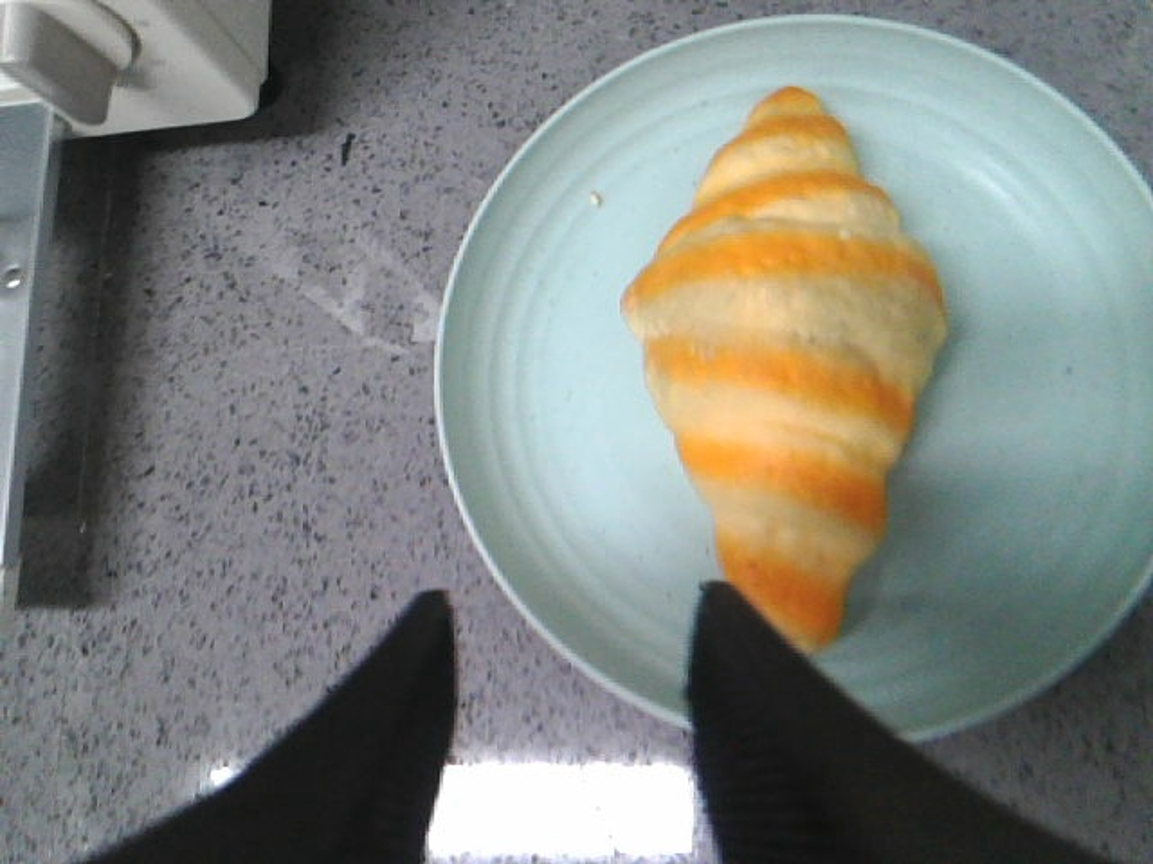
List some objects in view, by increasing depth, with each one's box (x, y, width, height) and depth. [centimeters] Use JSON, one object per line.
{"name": "croissant", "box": [622, 86, 326, 564], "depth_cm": 21.5}
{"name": "light blue plate", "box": [436, 16, 717, 722], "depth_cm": 23.5}
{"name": "white plastic device", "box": [0, 0, 270, 137], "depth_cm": 24.5}
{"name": "gray metal bracket", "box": [0, 103, 59, 511], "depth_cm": 28.0}

